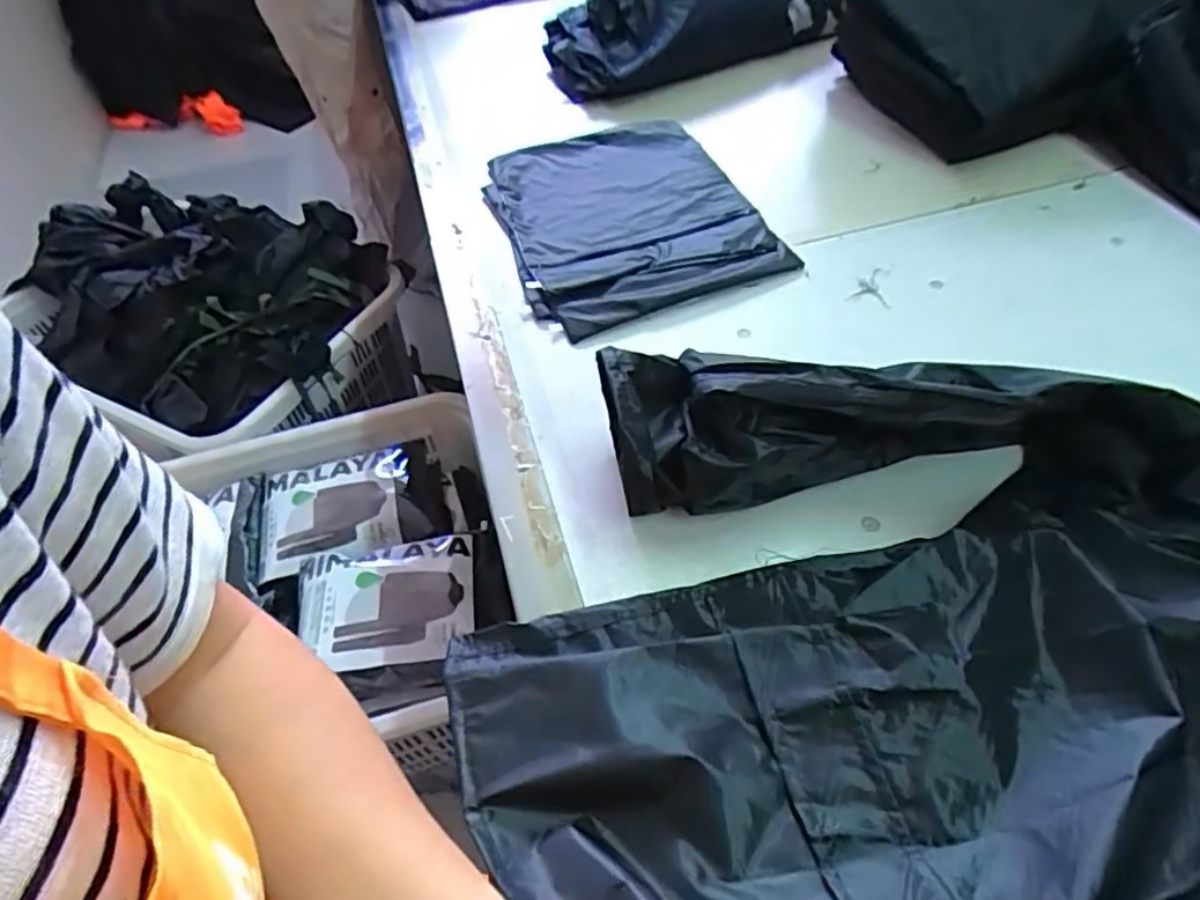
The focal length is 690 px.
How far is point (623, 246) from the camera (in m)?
0.795
